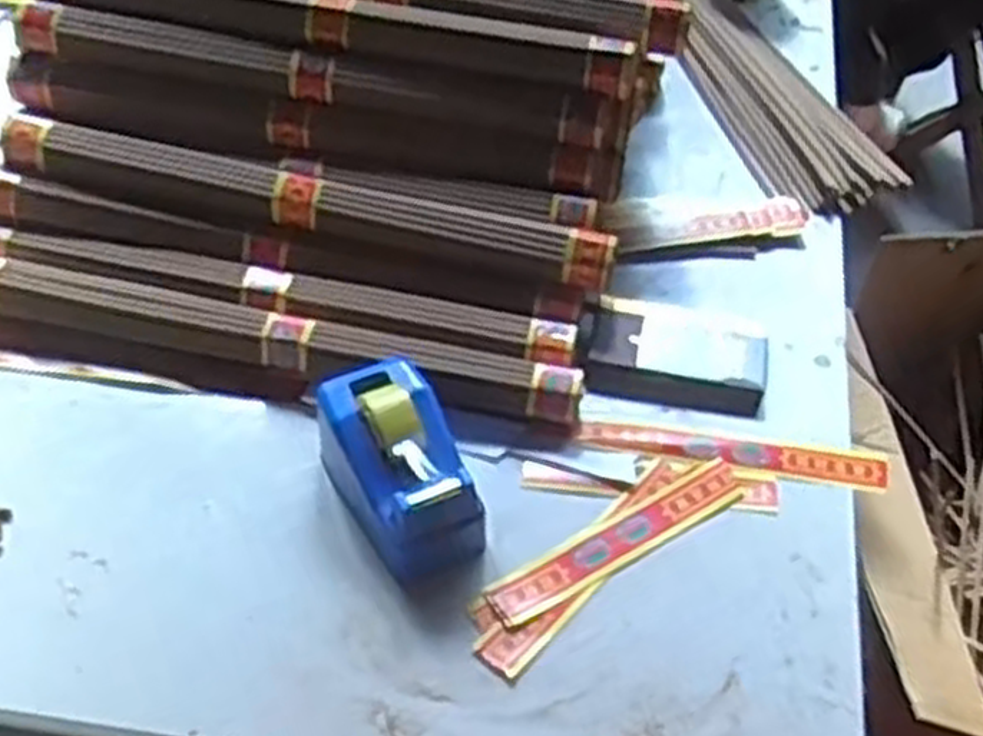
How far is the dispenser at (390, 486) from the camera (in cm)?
55.1
